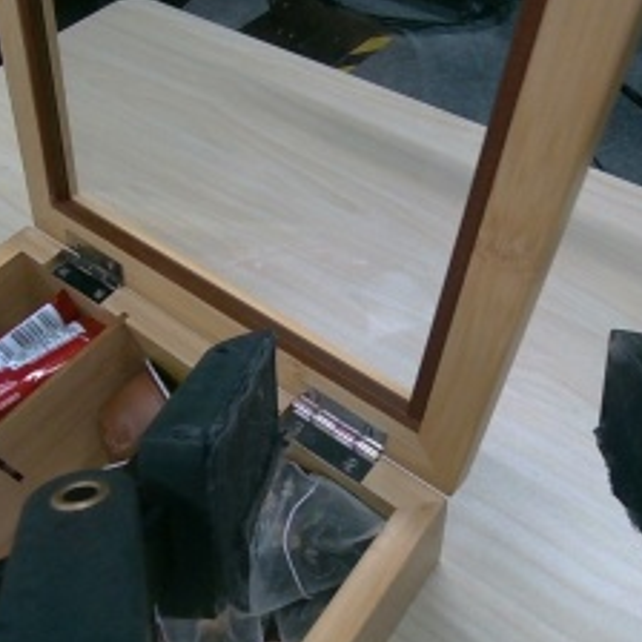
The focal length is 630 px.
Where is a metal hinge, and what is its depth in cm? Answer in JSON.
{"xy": [325, 425], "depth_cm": 22.3}
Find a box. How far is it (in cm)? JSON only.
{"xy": [190, 285], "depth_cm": 24.3}
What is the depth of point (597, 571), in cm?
26.1
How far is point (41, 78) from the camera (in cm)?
24.0
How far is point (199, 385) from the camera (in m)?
0.082
